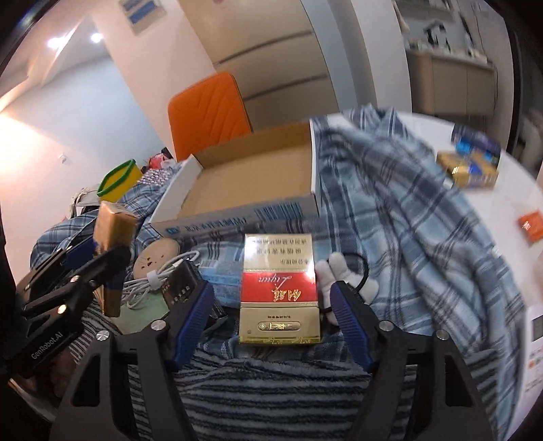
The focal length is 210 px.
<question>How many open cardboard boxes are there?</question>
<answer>There is one open cardboard box.</answer>
<question>the depth at the red-and-gold pack at (280, 288)? (Unit: millimetres)</question>
<answer>147 millimetres</answer>
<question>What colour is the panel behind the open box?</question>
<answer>orange</answer>
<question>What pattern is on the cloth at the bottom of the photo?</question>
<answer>dark and light stripes</answer>
<question>In terms of depth, which comes first from the camera: pixel (362, 311) or the spot at (338, 265)?</question>
<answer>Pixel (362, 311)</answer>
<question>What's the spatial distance between the spot at (338, 265) and the red-and-gold pack at (280, 288)? (Unit: millimetres)</question>
<answer>47 millimetres</answer>
